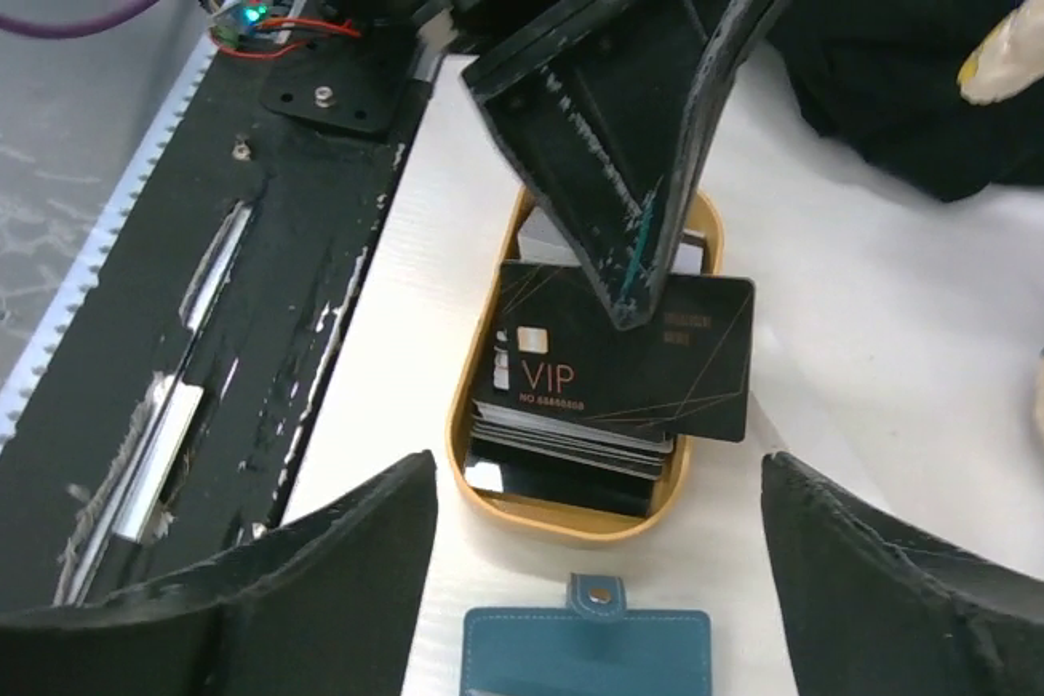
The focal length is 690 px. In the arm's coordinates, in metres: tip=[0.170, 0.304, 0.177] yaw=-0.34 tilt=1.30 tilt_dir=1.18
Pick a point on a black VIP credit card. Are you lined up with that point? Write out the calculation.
Black VIP credit card: pixel (656, 375)
Spot straight below the gripper: (537, 575)
Offset right in the picture ~ 0.028 m
Offset up in the picture ~ 0.048 m
Picture right, in the arm's axes = (cos(yaw), sin(yaw)) = (cos(-0.34), sin(-0.34)) = (0.943, -0.333)
Picture up, in the arm's axes = (-sin(yaw), cos(yaw)) = (0.333, 0.943)
Move = offset right * picture right + offset up * picture up = 0.028 * (0.943, -0.333) + 0.048 * (0.333, 0.943) = (0.042, 0.036) m
Target = tip + move = (0.170, 0.304) + (0.042, 0.036) = (0.212, 0.340) m
Distance to move = sqrt(0.042**2 + 0.036**2) = 0.055 m
Lined up (within 0.02 m)? 0.055 >= 0.02, so no
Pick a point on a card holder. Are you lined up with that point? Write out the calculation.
Card holder: pixel (595, 660)
Spot straight below the gripper: (537, 575)
Offset right in the picture ~ 0.024 m
Offset up in the picture ~ -0.035 m
Picture right, in the arm's axes = (cos(yaw), sin(yaw)) = (cos(-0.34), sin(-0.34)) = (0.943, -0.333)
Picture up, in the arm's axes = (-sin(yaw), cos(yaw)) = (0.333, 0.943)
Move = offset right * picture right + offset up * picture up = 0.024 * (0.943, -0.333) + (-0.035) * (0.333, 0.943) = (0.011, -0.041) m
Target = tip + move = (0.170, 0.304) + (0.011, -0.041) = (0.181, 0.263) m
Distance to move = sqrt(0.011**2 + (-0.041)**2) = 0.042 m
Lined up (within 0.02 m)? 0.042 >= 0.02, so no
